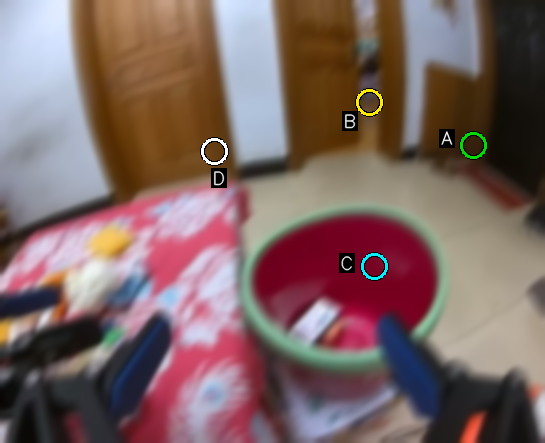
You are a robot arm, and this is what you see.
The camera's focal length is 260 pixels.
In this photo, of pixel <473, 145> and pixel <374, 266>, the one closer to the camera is pixel <374, 266>.
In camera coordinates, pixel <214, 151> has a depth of 1.8 meters.
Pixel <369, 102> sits 3.1 meters from the camera.
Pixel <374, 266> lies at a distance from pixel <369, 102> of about 3.4 meters.
